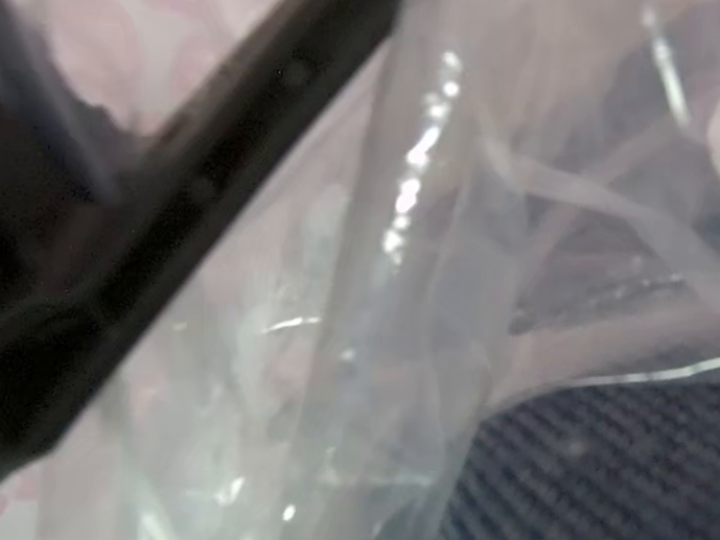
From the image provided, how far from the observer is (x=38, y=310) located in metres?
0.075

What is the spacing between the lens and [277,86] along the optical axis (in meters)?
0.080

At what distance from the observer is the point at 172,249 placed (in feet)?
0.265

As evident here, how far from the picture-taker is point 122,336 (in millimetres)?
79

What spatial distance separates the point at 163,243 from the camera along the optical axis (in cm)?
8.1
